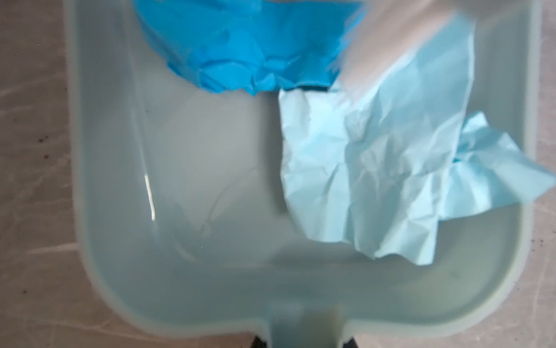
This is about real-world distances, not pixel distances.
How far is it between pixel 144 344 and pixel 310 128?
0.320 feet

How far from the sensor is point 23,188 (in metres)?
0.099

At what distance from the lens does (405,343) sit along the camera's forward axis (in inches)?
4.04

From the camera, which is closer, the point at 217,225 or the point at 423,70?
the point at 423,70

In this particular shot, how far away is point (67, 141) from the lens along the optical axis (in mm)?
96

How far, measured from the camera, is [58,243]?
101 millimetres

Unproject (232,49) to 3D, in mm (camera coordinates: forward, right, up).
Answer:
(77, -12, 32)

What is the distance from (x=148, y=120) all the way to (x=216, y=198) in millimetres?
32

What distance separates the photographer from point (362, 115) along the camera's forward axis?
0.257 feet

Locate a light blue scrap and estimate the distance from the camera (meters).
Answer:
[370,162], 0.077 meters

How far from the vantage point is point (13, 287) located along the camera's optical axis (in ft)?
0.341

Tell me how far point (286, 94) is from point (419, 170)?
0.139 ft

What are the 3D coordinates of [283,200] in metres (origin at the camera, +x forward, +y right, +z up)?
(0.094, 0.002, -0.009)

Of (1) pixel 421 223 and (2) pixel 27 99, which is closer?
(1) pixel 421 223

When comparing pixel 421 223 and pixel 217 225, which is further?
pixel 217 225

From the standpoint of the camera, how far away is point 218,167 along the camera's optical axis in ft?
0.311

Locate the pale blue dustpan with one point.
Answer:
(200, 278)

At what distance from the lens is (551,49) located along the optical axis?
0.276ft
